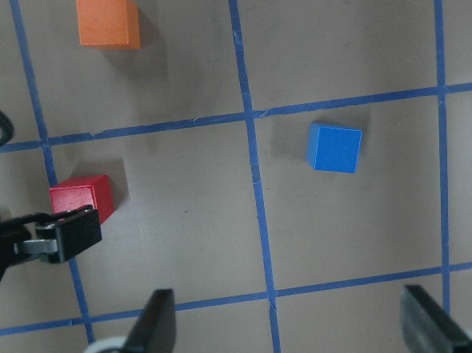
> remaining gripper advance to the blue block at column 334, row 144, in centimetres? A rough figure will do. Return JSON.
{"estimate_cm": 26}
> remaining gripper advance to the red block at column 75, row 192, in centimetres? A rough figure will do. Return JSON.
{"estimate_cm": 25}
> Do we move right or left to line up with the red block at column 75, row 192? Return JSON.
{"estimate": "left"}
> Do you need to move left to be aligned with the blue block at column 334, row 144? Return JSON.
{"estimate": false}
